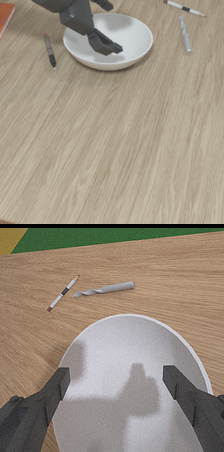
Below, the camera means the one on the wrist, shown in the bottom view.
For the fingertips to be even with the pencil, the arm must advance 212mm.
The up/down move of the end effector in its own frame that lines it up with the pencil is 61mm up.
